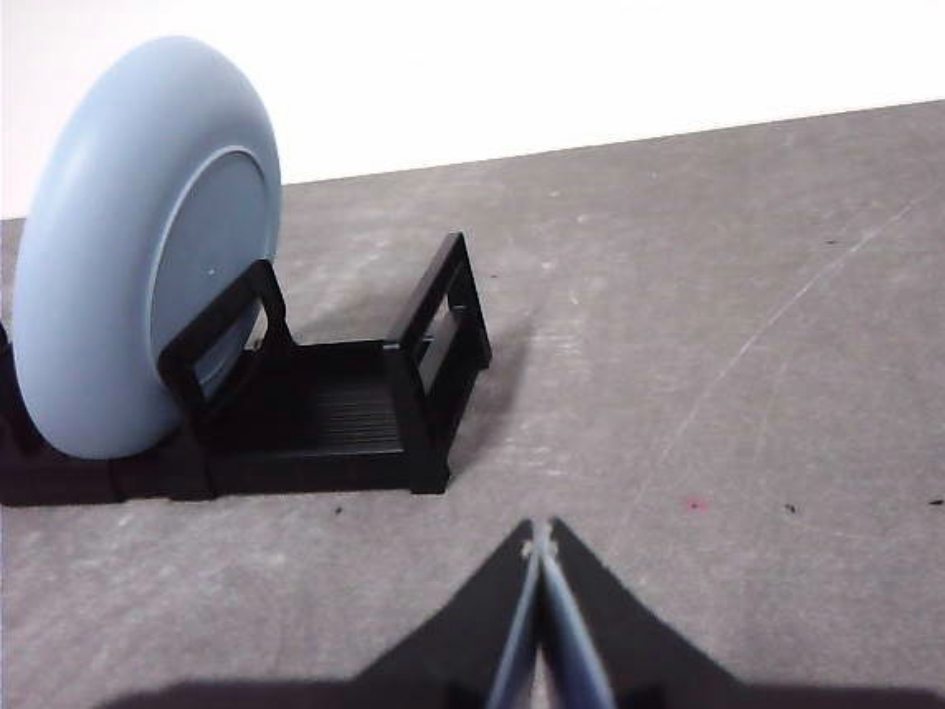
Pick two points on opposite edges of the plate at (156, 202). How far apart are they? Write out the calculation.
Actual size ~ 17.1 cm
Edges: (36, 423), (238, 70)
Apparent size = sqrt((238 - 36)**2 + (423 - 70)**2) = 407 px
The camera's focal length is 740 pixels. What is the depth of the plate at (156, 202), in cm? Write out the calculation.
Distance from the camera = focal length * actual size / apparent size = 740 * 17.1 / 407 = 31.1 cm
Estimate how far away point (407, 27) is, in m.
0.71
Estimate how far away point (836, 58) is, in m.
0.68
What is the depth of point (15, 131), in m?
0.82
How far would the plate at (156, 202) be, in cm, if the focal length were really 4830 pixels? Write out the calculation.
Distance from the camera = focal length * actual size / apparent size = 4830 * 17.1 / 407 = 202.9 cm
